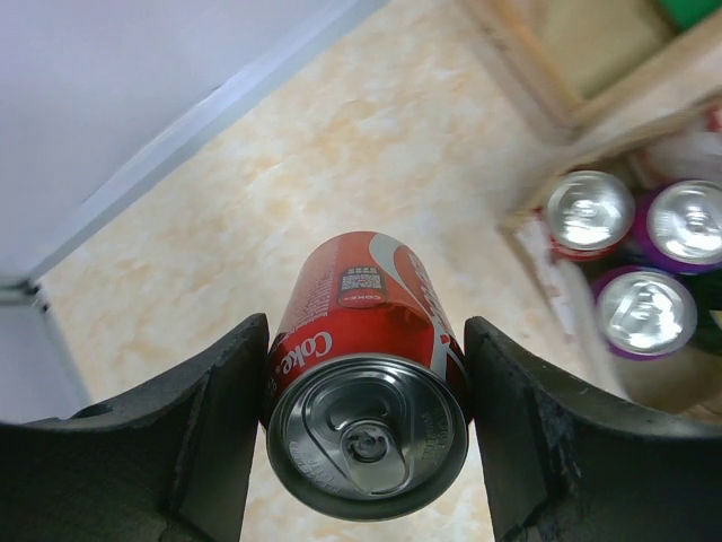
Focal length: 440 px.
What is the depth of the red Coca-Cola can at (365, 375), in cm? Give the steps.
True size: about 5.6 cm
Edge pixels: (267, 371), (468, 380)
Apparent size = sqrt((468 - 267)^2 + (380 - 371)^2) = 201 px
Distance = focal length * true size / apparent size = 440 * 5.6 / 201 = 12.3 cm
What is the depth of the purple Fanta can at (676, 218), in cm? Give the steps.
True size: about 5.9 cm
Edge pixels: (676, 182), (676, 272)
Apparent size = 272 - 182 = 90 px
Distance = focal length * true size / apparent size = 440 * 5.9 / 90 = 28.8 cm
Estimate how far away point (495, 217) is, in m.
0.422
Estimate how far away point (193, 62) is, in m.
0.451
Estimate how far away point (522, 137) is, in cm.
41.8
